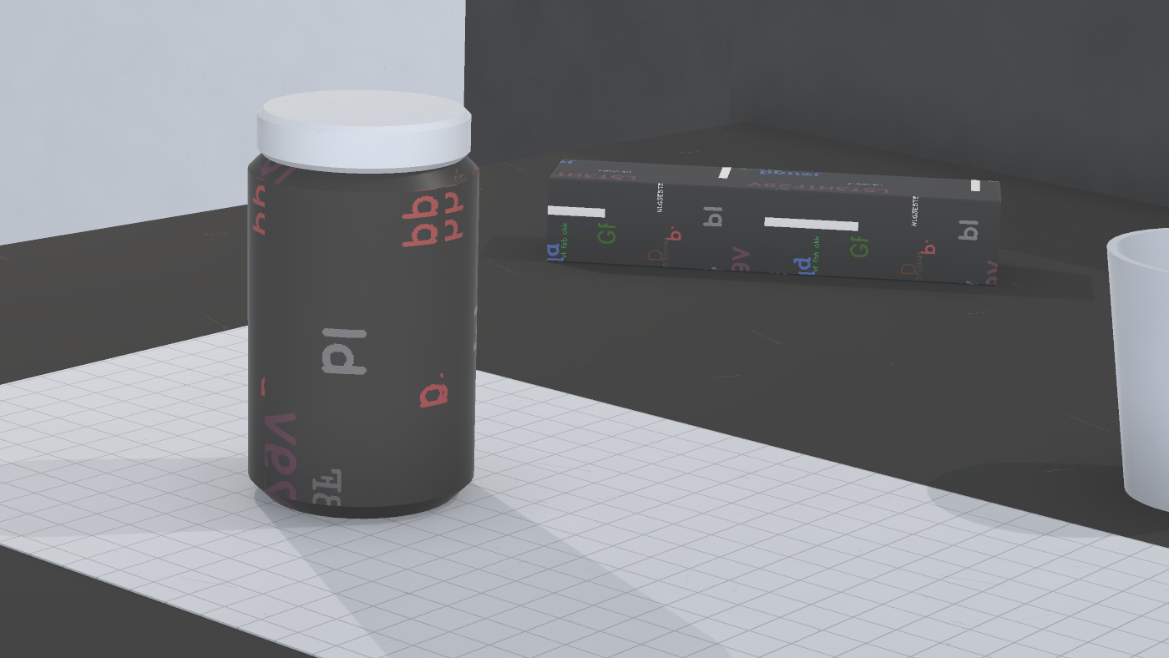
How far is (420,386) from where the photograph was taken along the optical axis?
944 millimetres

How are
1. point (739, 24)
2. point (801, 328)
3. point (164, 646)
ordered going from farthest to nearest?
1. point (739, 24)
2. point (801, 328)
3. point (164, 646)

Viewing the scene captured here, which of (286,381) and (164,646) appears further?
(286,381)

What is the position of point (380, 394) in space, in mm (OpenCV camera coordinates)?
(-65, 21, 939)

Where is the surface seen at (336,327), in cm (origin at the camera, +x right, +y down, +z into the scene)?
(-7.8, 0.0, 93.3)

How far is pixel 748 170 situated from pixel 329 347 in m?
0.432

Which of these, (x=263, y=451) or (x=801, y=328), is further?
(x=801, y=328)

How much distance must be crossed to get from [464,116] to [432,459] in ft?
0.364

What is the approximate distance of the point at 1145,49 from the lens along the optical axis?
145.8 cm

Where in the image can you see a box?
(774, 221)

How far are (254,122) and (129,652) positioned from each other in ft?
10.256

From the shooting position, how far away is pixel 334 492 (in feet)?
3.106

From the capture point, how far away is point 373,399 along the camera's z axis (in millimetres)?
939

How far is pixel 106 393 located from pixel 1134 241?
0.376 metres

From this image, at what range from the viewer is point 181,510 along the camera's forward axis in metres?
0.958

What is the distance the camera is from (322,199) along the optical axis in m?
0.924

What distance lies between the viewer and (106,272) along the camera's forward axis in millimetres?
1272

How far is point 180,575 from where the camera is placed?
2.944 feet
